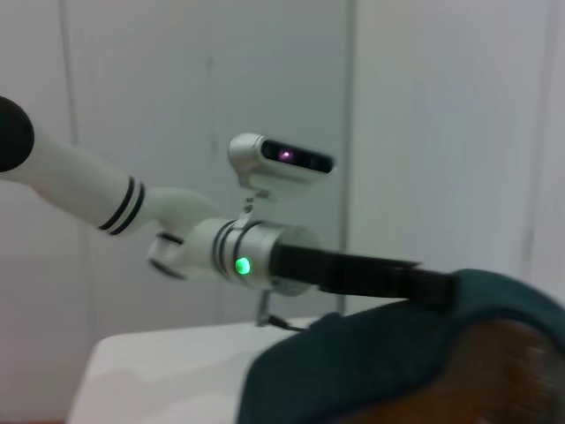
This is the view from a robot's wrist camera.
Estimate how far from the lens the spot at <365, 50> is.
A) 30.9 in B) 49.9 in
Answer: B
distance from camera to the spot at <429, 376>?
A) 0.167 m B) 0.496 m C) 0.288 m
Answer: C
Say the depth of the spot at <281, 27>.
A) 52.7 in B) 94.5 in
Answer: A
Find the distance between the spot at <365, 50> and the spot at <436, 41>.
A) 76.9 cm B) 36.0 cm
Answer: B
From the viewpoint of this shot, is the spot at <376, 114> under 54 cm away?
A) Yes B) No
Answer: B
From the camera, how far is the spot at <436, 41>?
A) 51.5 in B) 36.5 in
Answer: B
